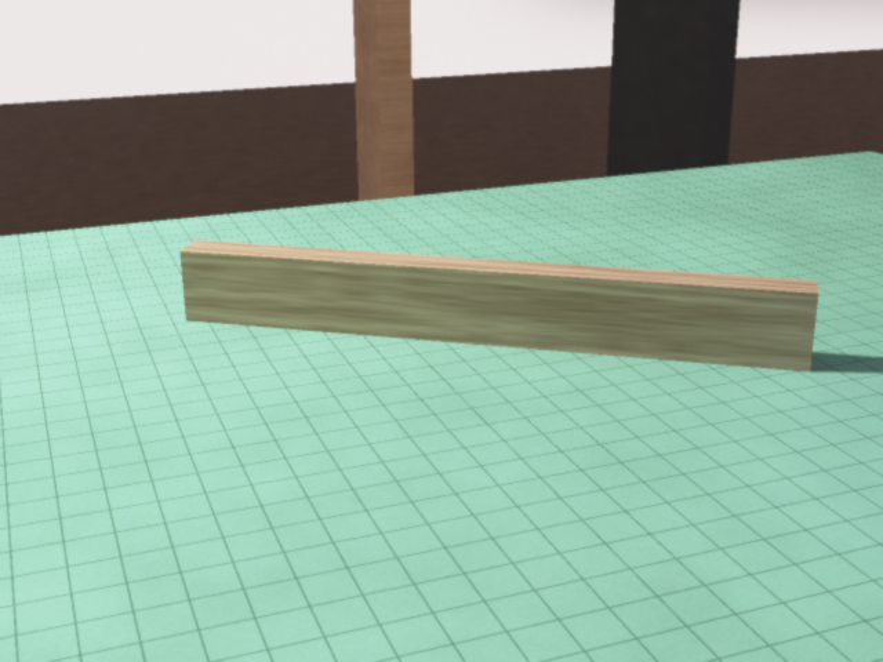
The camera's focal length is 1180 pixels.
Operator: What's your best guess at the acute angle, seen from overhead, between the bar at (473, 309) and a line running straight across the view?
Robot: approx. 14°
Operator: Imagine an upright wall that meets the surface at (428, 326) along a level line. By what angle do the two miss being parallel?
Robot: approx. 0°
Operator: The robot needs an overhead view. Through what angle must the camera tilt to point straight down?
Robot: approx. 70°
